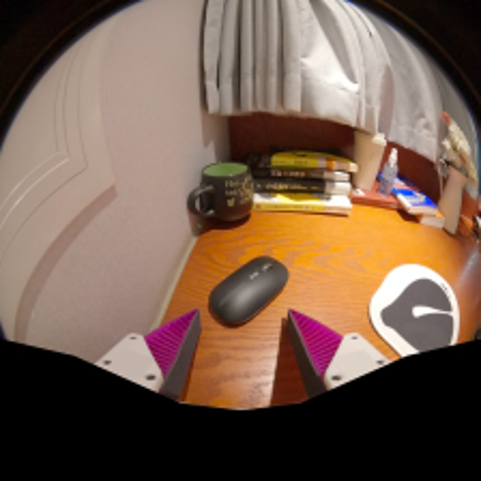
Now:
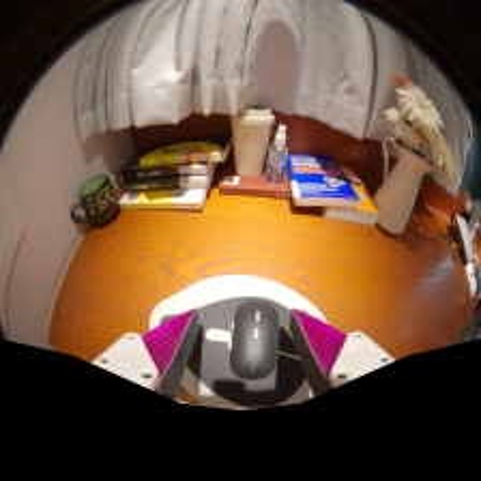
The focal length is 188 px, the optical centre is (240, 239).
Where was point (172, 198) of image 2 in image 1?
[322, 201]
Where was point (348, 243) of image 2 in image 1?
[438, 241]
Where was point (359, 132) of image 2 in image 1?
[434, 157]
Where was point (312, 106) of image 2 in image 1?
[397, 134]
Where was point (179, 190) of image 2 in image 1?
[323, 194]
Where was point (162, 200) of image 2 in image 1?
[310, 202]
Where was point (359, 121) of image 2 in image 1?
[434, 149]
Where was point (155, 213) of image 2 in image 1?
[303, 216]
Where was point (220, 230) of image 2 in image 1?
[374, 232]
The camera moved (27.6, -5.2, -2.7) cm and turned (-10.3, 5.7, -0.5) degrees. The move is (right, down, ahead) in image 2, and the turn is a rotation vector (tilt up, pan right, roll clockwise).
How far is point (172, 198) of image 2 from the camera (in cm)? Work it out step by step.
Same point in image 1: (322, 201)
Lens distortion: too large to triangulate
Depth by eye: about 37.6 cm
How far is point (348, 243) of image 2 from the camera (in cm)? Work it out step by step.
Same point in image 1: (438, 241)
Lens distortion: too large to triangulate
Depth by eye: about 33.9 cm
